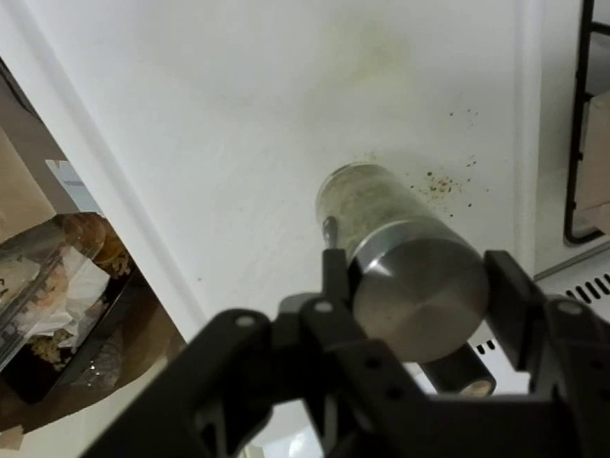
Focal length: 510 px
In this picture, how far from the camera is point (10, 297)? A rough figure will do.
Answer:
approximately 20 in
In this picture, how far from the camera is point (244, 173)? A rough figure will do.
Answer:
approximately 12 in
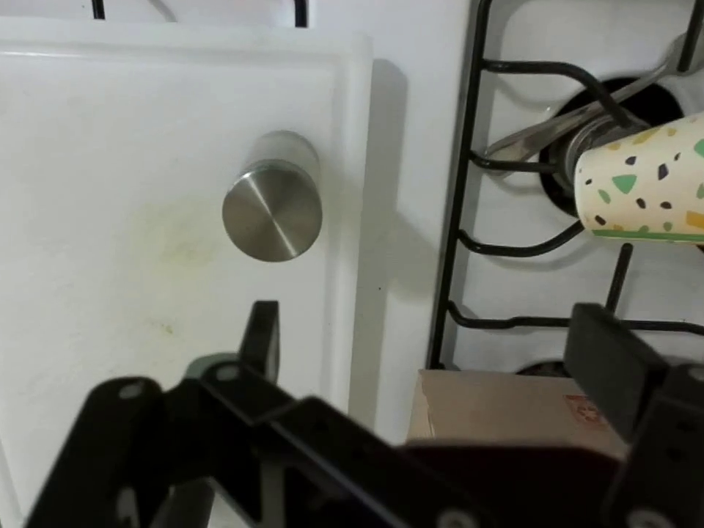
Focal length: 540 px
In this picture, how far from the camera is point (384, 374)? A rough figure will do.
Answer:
approximately 17 in
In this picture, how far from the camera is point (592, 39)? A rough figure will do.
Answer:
approximately 14 in
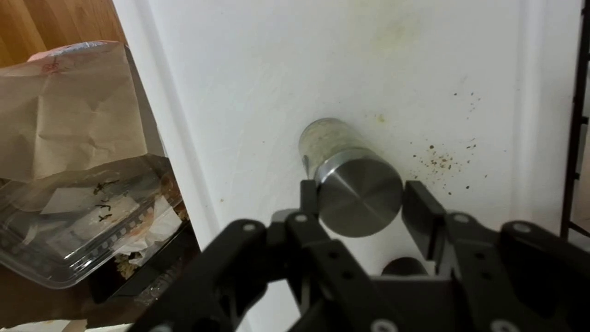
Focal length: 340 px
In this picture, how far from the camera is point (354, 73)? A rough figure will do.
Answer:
approximately 9 in
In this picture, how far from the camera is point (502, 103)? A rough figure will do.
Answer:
approximately 10 in
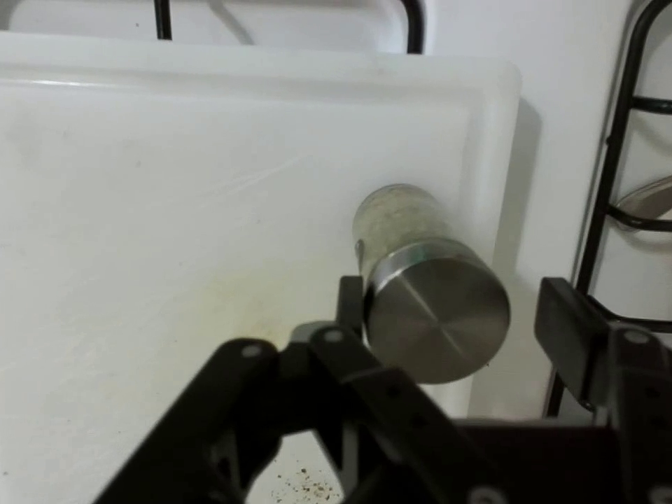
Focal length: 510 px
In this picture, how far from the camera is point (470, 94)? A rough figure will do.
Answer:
approximately 9 in
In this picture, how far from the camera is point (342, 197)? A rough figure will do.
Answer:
approximately 9 in
